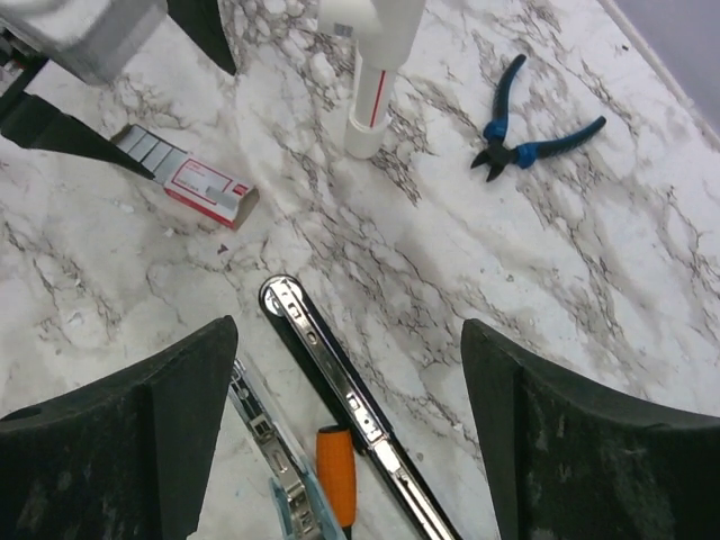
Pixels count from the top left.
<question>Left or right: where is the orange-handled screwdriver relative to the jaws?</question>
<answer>left</answer>
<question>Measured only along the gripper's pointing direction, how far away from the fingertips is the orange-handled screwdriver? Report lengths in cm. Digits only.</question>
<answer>2.4</answer>
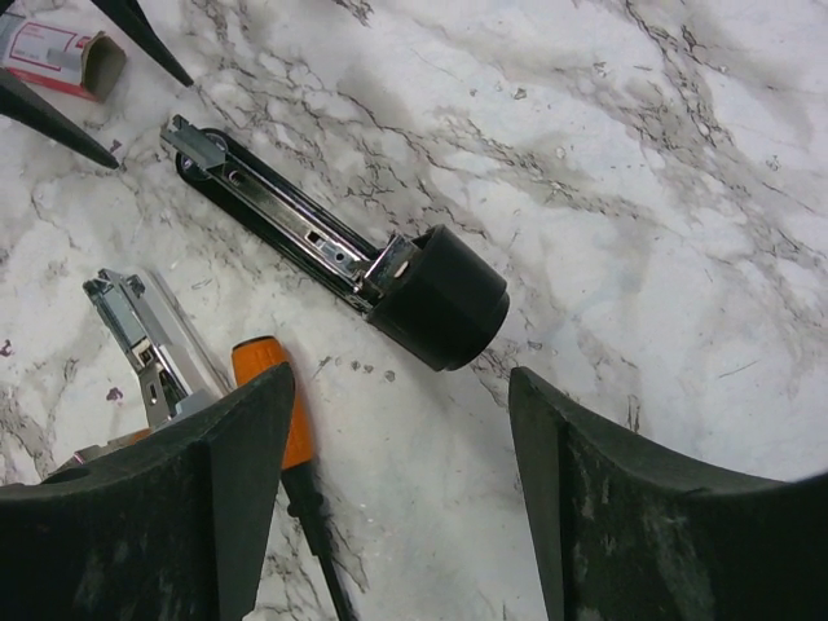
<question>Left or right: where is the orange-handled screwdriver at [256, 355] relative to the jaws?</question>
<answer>left</answer>
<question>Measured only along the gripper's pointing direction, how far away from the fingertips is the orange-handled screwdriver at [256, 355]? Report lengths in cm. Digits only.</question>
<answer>6.0</answer>
